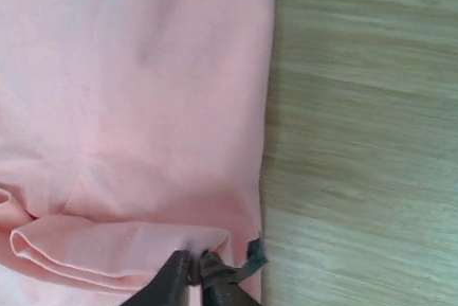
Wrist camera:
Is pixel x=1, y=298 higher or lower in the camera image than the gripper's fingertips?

Lower

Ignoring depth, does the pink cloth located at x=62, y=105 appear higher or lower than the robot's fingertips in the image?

Higher

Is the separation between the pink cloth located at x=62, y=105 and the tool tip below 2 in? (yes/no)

No

